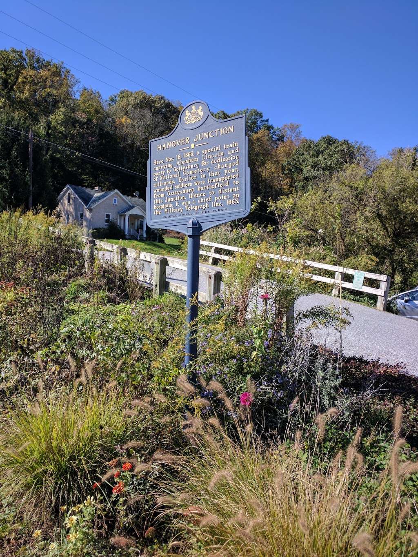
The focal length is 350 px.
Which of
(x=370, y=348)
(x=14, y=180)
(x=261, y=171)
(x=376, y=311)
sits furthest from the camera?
(x=261, y=171)

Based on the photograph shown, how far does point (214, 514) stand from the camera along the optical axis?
2.02 meters

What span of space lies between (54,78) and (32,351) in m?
48.1

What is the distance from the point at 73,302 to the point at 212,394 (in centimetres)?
369

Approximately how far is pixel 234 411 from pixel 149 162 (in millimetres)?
3159

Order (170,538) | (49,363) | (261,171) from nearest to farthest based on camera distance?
1. (170,538)
2. (49,363)
3. (261,171)

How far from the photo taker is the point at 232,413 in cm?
295

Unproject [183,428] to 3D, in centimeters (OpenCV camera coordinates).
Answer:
(-22, 128, 298)

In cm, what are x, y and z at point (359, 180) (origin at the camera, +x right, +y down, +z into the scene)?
(713, -466, 1648)

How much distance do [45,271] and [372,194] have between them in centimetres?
1384

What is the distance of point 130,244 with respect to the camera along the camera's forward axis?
25.9 metres

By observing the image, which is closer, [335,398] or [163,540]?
[163,540]

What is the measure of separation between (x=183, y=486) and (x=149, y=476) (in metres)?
0.25

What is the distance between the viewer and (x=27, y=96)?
39.1 meters

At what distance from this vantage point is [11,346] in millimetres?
4148

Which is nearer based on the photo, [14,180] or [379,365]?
[379,365]

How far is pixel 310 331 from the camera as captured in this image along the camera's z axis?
21.2 ft

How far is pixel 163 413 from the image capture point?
3121 mm

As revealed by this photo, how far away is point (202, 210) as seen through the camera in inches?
146

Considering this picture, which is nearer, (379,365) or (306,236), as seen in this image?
(379,365)

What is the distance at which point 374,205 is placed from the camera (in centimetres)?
1515

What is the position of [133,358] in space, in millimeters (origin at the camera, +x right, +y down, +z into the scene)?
(-777, 817, 3568)

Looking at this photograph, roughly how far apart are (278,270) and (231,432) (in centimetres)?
248
